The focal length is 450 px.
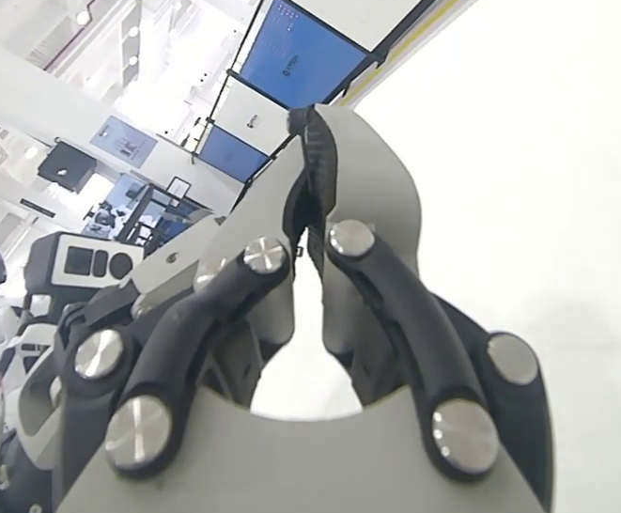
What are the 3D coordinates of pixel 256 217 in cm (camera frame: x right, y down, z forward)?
(-1.2, -1.0, 9.9)

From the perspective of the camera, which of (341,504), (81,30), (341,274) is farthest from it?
(81,30)

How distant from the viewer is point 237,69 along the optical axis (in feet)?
11.795

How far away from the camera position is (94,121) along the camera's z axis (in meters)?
4.764

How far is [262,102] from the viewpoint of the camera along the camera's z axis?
3.863 metres

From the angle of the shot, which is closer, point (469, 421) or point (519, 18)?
point (469, 421)

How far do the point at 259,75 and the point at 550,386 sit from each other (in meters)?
3.822

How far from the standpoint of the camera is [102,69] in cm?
579.6

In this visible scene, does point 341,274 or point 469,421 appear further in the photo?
point 341,274

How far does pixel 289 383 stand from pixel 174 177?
199.49 inches

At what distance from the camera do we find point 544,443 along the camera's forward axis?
0.069 metres

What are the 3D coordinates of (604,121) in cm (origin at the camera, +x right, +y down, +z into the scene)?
(16.3, -7.5, 21.8)

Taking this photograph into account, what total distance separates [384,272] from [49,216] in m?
6.846

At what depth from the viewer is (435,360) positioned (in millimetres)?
71

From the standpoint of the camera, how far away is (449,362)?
0.232ft

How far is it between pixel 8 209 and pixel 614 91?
725.9cm

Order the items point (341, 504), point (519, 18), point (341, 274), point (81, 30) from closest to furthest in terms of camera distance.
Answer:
point (341, 504), point (341, 274), point (519, 18), point (81, 30)

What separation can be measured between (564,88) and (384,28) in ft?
9.493

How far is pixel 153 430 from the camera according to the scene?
65 millimetres

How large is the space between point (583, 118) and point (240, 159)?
5.011 metres

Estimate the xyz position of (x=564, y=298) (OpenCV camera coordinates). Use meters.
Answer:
(0.121, 0.016, 0.209)

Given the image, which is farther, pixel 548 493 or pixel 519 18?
pixel 519 18

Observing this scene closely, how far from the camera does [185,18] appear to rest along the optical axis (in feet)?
18.621
